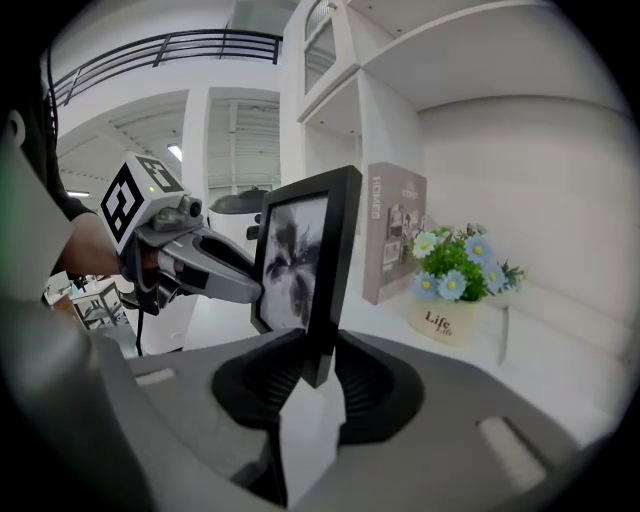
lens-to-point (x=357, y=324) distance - 25.2 cm
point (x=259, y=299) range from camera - 14.7 cm
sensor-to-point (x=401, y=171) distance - 24.5 cm
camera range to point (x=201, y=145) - 99.5 cm
